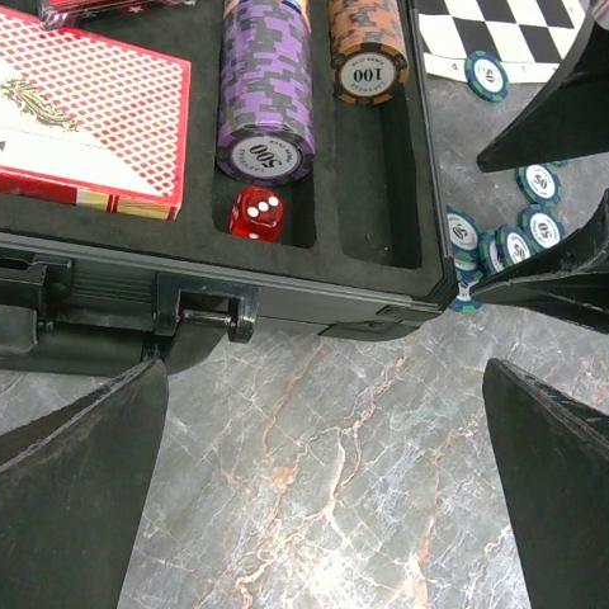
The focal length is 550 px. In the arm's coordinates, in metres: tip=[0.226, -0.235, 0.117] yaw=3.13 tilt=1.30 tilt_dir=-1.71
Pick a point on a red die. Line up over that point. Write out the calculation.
Red die: pixel (258, 206)
Spot straight below the gripper: (227, 434)
Offset right in the image ≈ -0.009 m (measured in the arm's xy plane; from this camera angle, the point appears right of the landing spot)
Offset up in the image ≈ 0.078 m
Image right, in the arm's axes = (cos(yaw), sin(yaw)) = (cos(3.13), sin(3.13)) = (-1.000, 0.012)
Image up, in the arm's axes = (-sin(yaw), cos(yaw)) = (-0.012, -1.000)
Move = offset right × image right + offset up × image up = -0.009 × (-1.000, 0.012) + 0.078 × (-0.012, -1.000) = (0.008, -0.078) m
Goal = tip + move = (0.226, -0.235) + (0.008, -0.078) = (0.234, -0.313) m
Length of the move = √(0.008² + (-0.078)²) = 0.078 m
Lined up to begin with (within 0.02 m)? 0.078 ≥ 0.02, so no
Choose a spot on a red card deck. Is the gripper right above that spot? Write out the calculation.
Red card deck: pixel (19, 108)
Spot straight below the gripper: (227, 434)
Offset right in the image ≈ -0.092 m
Offset up in the image ≈ 0.084 m
Image right, in the arm's axes = (cos(yaw), sin(yaw)) = (cos(3.13), sin(3.13)) = (-1.000, 0.012)
Image up, in the arm's axes = (-sin(yaw), cos(yaw)) = (-0.012, -1.000)
Move = offset right × image right + offset up × image up = -0.092 × (-1.000, 0.012) + 0.084 × (-0.012, -1.000) = (0.091, -0.085) m
Goal = tip + move = (0.226, -0.235) + (0.091, -0.085) = (0.317, -0.320) m
Length of the move = √(0.091² + (-0.085)²) = 0.125 m
Lined up (within 0.02 m)? 0.125 ≥ 0.02, so no
